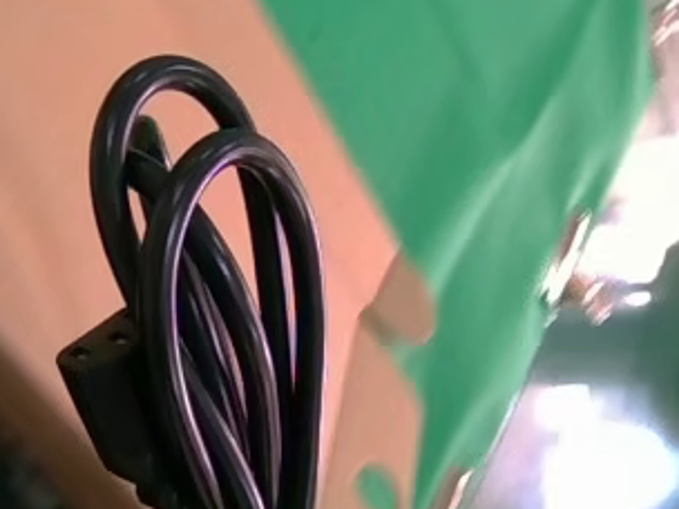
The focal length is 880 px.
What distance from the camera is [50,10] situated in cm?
27.7

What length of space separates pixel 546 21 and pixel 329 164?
0.844ft

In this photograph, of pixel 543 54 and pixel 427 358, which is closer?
pixel 427 358

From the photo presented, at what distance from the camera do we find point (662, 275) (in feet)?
10.051

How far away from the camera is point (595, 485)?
262.7 cm

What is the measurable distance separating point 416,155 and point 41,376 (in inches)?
11.43

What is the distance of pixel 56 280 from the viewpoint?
0.798ft

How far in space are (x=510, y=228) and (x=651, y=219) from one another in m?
2.632

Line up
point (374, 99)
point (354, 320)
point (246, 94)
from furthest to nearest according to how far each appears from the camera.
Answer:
point (374, 99), point (354, 320), point (246, 94)

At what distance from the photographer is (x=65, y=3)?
11.20 inches

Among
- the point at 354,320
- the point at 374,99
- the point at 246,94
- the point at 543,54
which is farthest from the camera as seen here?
the point at 543,54

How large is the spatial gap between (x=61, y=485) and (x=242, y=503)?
0.139m

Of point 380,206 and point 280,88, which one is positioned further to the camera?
point 380,206

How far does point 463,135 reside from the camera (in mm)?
516

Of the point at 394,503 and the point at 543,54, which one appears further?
the point at 543,54

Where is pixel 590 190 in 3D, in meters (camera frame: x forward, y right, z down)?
(0.639, 0.171, -0.044)

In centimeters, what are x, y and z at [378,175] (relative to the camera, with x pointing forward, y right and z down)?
(45.0, 1.8, -4.0)

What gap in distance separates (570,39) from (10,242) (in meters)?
0.485

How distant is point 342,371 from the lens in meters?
0.381

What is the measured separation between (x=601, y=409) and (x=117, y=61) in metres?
2.579

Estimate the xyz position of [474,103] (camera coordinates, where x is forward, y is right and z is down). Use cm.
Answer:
(52.6, 7.6, -8.7)

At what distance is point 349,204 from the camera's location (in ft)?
1.386

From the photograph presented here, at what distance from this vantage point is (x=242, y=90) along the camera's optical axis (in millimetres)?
367
